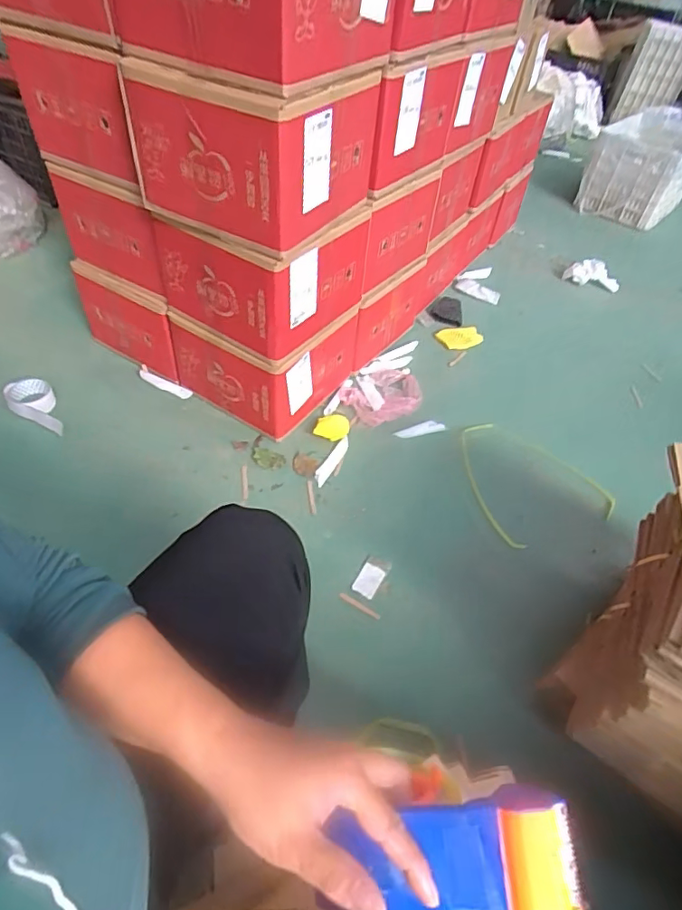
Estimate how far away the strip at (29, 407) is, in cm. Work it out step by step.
Opposite edges: (3, 396), (63, 425)
Physical size ≈ 14.6 cm
Apparent size = sqrt((63 - 3)^2 + (425 - 396)^2) = 67 px
Focal length ≈ 530 px
Depth = focal length * physical size / apparent size = 530 * 14.6 / 67 = 115.5 cm
